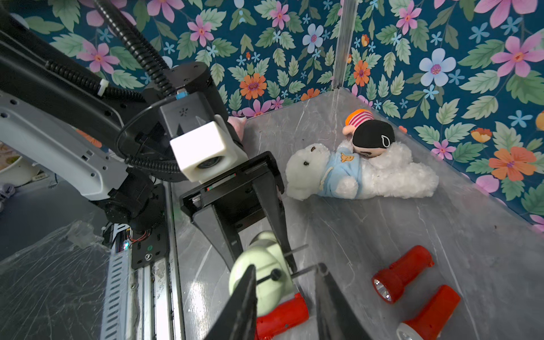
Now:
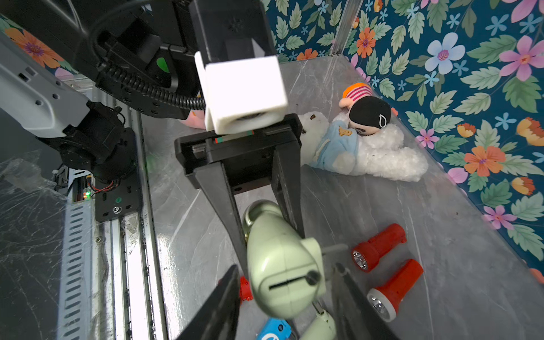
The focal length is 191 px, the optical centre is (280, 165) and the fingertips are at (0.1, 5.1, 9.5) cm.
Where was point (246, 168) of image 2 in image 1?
[239, 205]
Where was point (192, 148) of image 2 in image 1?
[192, 200]
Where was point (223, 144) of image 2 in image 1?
[213, 190]
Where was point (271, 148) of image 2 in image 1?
[249, 183]
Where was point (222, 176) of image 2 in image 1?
[213, 215]
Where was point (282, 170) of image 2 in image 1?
[260, 198]
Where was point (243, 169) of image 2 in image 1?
[238, 207]
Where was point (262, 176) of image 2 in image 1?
[256, 210]
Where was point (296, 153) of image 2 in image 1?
[271, 182]
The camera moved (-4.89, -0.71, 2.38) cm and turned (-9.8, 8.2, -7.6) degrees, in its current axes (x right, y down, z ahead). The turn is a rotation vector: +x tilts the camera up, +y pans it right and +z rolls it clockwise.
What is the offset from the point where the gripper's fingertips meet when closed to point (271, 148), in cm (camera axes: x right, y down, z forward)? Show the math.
Same point in image 1: (249, 183)
Lens distortion: small
With the camera's turn undone = (249, 183) rotated by (9.8, -8.2, 7.6) degrees = (220, 144)
Disparity in x = 220 - 271 = -51 px
Pixels from centre = 220 - 280 = -60 px
Depth = (focal length * move right - pixels from centre * move ahead) / disparity = (191 * (-4.89) - (-60) * 2.38) / (-51) = (-933.99 - (-142.8)) / (-51) = -791.19 / (-51) = 15.5 cm
Right of the camera = (x - centre x) * depth / focal length = (271 - 280) * 15.5 / 191 = -0.7 cm
Down from the camera = (y - centre y) * depth / focal length = (148 - 165) * 15.5 / 191 = -1.4 cm
Offset = (right, down, depth) - fingertips = (-0.7, -1.4, 15.5) - (0.1, 5.1, 9.5) = (-0.8, -6.5, 6.0) cm
Is that point where the fingertips would close? no
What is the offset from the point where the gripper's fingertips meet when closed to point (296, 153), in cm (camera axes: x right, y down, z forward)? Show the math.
Same point in image 1: (271, 182)
Lens distortion: small
With the camera's turn undone = (271, 182) rotated by (9.8, -8.2, 7.6) degrees = (243, 146)
Disparity in x = 243 - 296 = -53 px
Pixels from centre = 243 - 280 = -37 px
Depth = (focal length * move right - pixels from centre * move ahead) / disparity = (191 * (-4.89) - (-37) * 2.38) / (-53) = (-933.99 - (-88.06)) / (-53) = -845.93 / (-53) = 16.0 cm
Right of the camera = (x - centre x) * depth / focal length = (296 - 280) * 16.0 / 191 = 1.3 cm
Down from the camera = (y - centre y) * depth / focal length = (153 - 165) * 16.0 / 191 = -1.0 cm
Offset = (right, down, depth) - fingertips = (1.3, -1.0, 16.0) - (0.1, 5.1, 9.5) = (1.2, -6.1, 6.5) cm
Is that point where the fingertips would close? no
